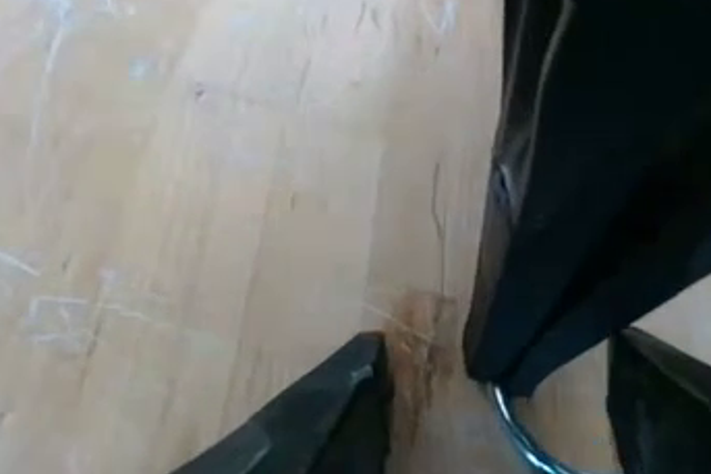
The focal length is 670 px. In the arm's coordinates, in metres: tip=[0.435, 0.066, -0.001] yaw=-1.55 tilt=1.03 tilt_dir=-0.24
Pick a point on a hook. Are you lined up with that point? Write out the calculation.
Hook: pixel (542, 472)
Where the gripper would land if lowered vertically: (489, 365)
Error right in the image ≈ 0.011 m
Error up in the image ≈ -0.014 m
Image right, in the arm's axes = (cos(yaw), sin(yaw)) = (cos(-1.55), sin(-1.55)) = (0.021, -1.000)
Image up, in the arm's axes = (-sin(yaw), cos(yaw)) = (1.000, 0.021)
Move = error right × image right + error up × image up = 0.011 × (0.021, -1.000) + (-0.014) × (1.000, 0.021) = (-0.014, -0.011) m
Goal = tip + move = (0.435, 0.066) + (-0.014, -0.011) = (0.421, 0.055) m
Distance to move = √((-0.014)² + (-0.011)²) = 0.018 m
Lined up (within 0.02 m)? 0.018 < 0.02, so yes
